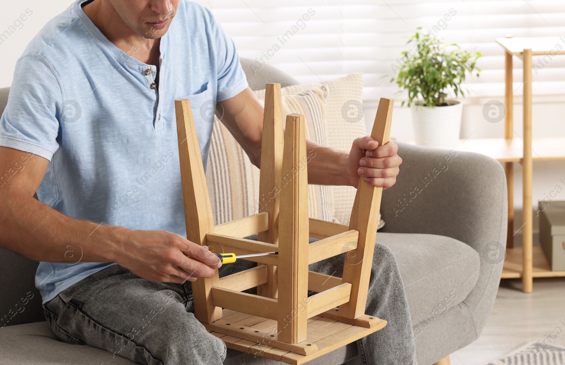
The distance of the screwdriver at <234, 257> from the sofa armrest at <453, 210> is about 88 centimeters.
The camera is separated from the screwdriver by 169 centimeters.
From the viewpoint of this photo, the white plant pot is 299 centimeters away.
Measured from the camera, the closer of the sofa cushion at <245, 174> and the stool leg at <293, 234> is the stool leg.
Measured from the camera, the sofa armrest is 239 centimeters away.
Point <270, 50> sits deeper in the scene than point <117, 293>, by 135 centimeters.
The depth of point <465, 16> is 319 centimeters.
